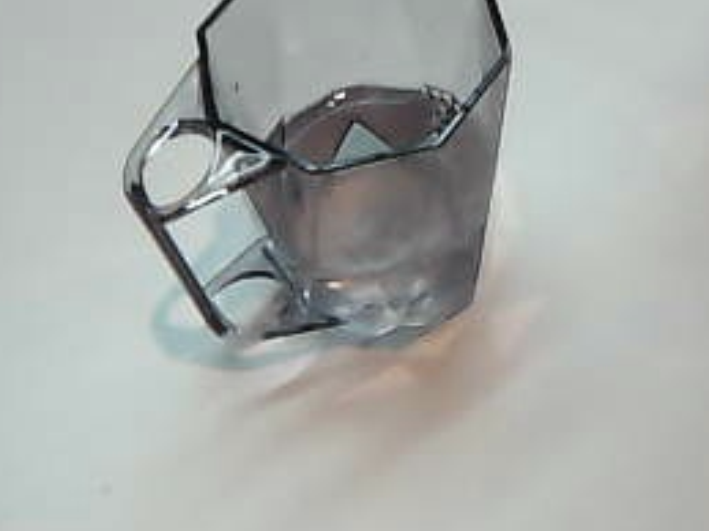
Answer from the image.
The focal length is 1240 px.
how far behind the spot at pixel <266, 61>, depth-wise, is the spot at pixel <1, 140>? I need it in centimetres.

My estimate is 9.5 cm.

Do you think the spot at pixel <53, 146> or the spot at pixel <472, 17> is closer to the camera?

The spot at pixel <472, 17> is in front.

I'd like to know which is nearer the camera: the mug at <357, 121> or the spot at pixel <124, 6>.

the mug at <357, 121>

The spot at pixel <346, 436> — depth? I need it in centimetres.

The camera is 37.6 cm from the spot at pixel <346, 436>.

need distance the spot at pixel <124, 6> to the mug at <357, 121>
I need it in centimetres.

Best guess: 13.4 cm.

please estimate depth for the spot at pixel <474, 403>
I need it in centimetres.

37.7 cm or so.

